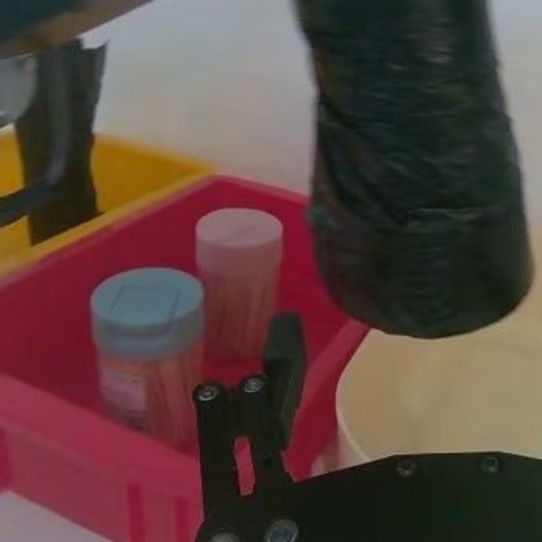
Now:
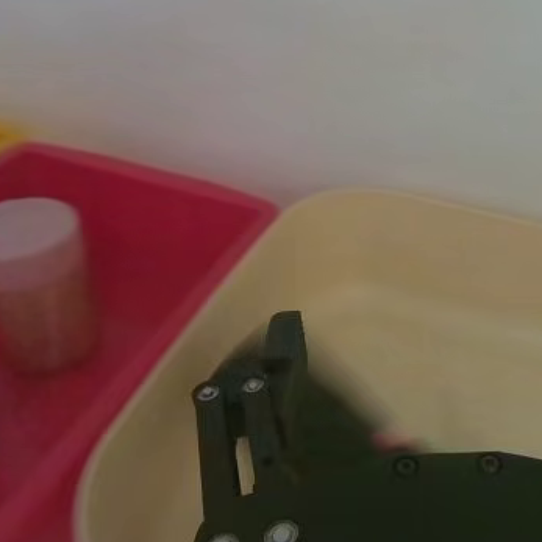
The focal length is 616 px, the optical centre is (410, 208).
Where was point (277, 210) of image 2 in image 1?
hidden
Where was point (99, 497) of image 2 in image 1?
[347, 411]
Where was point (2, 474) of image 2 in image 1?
hidden
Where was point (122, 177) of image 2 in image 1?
[301, 204]
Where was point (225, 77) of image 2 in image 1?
hidden
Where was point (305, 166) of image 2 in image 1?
hidden
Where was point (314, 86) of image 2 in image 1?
hidden
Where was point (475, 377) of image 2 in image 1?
out of view
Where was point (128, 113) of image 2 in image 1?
[299, 157]
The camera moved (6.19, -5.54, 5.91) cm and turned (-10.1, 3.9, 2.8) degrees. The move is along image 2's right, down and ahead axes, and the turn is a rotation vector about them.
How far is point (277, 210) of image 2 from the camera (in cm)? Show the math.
Match in image 1: hidden, so can't triangulate
Depth by eye ≈ 35.2 cm
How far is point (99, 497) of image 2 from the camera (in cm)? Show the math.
Match in image 1: (347, 411)
Lens distortion: small
Without the rotation = (347, 411) rotated by (10.1, -3.9, -2.8) degrees = (315, 301)
Disparity in x = 315 - 99 = 216 px
Pixels from centre = 315 - 410 = -95 px
Depth = (focal length · move right - pixels from centre · move ahead) / disparity = (616 · 6.19 - (-95) · 5.91) / 216 = (3813.04 - (-561.45)) / 216 = 4374.49 / 216 = 20.3 cm
